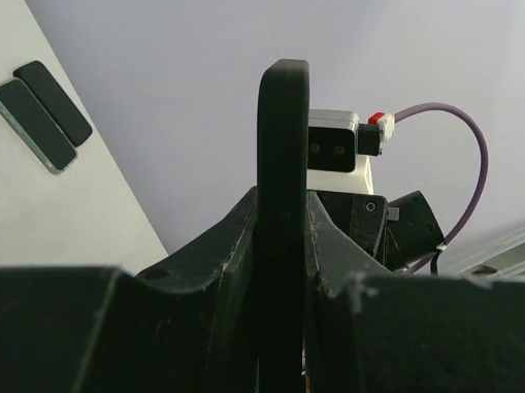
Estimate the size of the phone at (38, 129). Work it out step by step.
Real span ≈ 14.5 cm
Edges: (1, 85), (68, 164)
Apparent span = √((68 - 1)² + (164 - 85)²) = 104 px
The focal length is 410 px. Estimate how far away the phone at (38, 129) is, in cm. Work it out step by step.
Distance = focal length × real span / apparent span = 410 × 14.5 / 104 = 57.2 cm
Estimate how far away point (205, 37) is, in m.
0.800
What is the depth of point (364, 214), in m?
0.264
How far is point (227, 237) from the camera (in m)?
0.096
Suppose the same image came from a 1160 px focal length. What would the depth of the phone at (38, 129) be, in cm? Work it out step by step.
Distance = focal length × real span / apparent span = 1160 × 14.5 / 104 = 161.7 cm
